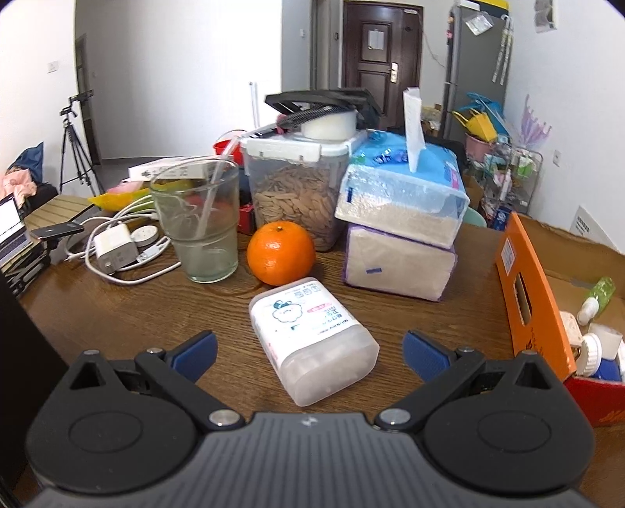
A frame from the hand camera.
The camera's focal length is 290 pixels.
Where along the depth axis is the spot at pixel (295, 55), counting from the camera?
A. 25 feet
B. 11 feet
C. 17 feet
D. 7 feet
D. 7 feet
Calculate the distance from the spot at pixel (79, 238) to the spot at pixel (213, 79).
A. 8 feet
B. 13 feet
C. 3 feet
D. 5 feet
A. 8 feet
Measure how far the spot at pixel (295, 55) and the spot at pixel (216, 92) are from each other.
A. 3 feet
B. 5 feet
A. 3 feet
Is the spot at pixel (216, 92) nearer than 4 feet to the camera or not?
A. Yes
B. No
B. No
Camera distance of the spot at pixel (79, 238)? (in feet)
1 foot.
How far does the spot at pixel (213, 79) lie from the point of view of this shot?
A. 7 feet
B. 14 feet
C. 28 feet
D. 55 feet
A. 7 feet
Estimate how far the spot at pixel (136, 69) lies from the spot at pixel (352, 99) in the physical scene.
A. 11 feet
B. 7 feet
A. 11 feet
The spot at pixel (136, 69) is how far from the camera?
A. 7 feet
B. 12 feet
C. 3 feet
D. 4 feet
A. 7 feet
